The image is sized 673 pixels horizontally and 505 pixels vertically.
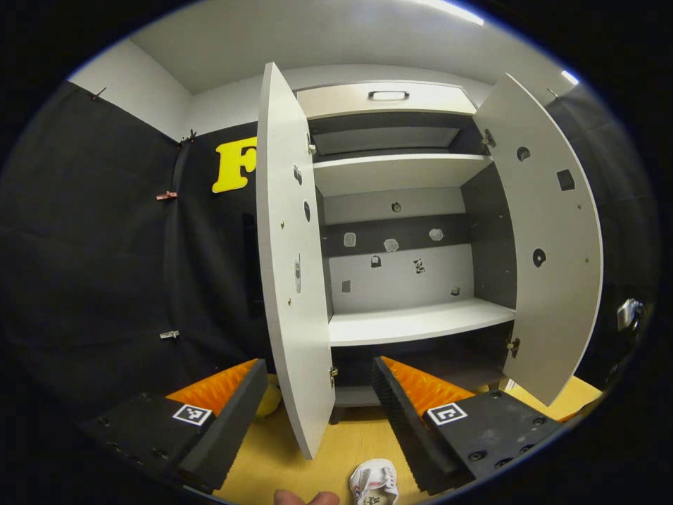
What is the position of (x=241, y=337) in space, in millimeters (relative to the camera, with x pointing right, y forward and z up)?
(-410, 861, -423)

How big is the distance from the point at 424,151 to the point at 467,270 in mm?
512

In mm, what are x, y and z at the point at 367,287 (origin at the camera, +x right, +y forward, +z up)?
(102, 733, -129)

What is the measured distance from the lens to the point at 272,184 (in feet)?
0.782

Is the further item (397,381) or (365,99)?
(365,99)

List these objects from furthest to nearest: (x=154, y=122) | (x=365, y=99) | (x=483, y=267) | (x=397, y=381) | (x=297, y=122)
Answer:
(x=154, y=122) → (x=483, y=267) → (x=365, y=99) → (x=297, y=122) → (x=397, y=381)

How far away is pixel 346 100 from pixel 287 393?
28.45 inches

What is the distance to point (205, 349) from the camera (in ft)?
2.682

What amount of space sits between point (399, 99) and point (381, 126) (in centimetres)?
11.9

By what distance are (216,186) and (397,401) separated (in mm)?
1127

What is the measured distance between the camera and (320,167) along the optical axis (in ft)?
1.681

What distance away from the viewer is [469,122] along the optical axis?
481 millimetres

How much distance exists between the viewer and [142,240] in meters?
0.693

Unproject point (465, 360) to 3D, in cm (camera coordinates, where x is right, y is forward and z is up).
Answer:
(39.4, 51.8, -36.2)

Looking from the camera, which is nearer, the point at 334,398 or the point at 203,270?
the point at 334,398

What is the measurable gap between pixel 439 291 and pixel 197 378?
3.744ft

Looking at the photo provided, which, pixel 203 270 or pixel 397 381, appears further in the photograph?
pixel 203 270

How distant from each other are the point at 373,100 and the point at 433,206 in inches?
17.41

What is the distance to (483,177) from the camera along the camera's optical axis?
0.526 meters

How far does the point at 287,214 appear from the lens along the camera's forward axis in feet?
0.926

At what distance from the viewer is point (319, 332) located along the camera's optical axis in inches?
14.76

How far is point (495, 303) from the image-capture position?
1.724ft

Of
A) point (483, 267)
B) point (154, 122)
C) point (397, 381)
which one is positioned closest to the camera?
point (397, 381)
